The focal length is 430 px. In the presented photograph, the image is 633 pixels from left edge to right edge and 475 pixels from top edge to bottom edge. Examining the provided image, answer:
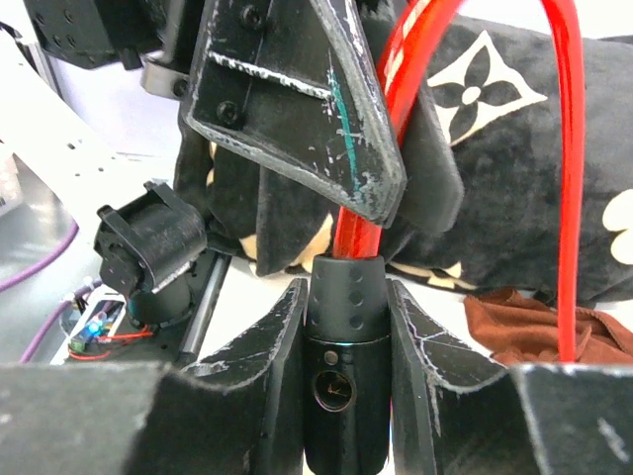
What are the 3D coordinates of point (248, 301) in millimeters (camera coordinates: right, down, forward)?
(-77, 74, 504)

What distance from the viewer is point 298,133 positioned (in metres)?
0.12

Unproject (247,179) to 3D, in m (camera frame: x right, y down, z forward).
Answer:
(-0.074, -0.064, 0.481)

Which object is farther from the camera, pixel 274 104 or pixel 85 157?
pixel 85 157

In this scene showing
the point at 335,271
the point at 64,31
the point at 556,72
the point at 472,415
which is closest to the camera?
the point at 472,415

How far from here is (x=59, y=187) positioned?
1.215 ft

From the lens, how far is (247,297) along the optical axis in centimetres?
50.9

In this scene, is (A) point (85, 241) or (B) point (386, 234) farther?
(A) point (85, 241)

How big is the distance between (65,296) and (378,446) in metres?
0.48

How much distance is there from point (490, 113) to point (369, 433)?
39.1 cm

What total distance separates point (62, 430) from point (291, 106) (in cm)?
10.9

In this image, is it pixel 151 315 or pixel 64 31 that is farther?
pixel 151 315

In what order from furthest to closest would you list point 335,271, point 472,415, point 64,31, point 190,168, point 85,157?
point 190,168 > point 85,157 > point 64,31 > point 335,271 > point 472,415

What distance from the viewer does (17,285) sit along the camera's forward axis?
506mm

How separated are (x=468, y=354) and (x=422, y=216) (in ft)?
0.14

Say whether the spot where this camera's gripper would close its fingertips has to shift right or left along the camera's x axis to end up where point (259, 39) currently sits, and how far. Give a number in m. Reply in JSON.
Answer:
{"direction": "left", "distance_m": 0.029}

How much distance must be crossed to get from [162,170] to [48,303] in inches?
11.54

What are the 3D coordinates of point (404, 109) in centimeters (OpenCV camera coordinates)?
(2.2, -3.3, 10.7)

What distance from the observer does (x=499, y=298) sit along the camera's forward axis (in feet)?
1.63

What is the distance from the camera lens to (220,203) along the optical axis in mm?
499

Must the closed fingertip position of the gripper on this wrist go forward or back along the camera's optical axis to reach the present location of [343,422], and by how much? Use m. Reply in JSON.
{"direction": "back", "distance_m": 0.037}

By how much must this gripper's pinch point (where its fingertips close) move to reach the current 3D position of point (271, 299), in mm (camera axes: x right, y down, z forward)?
(-63, 55, 359)

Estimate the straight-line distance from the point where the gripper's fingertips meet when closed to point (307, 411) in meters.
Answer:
0.05

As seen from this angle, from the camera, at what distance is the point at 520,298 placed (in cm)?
48.1

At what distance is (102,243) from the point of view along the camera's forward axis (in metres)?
0.38

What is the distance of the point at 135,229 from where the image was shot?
37.0 cm

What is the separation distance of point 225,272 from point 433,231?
0.45 metres
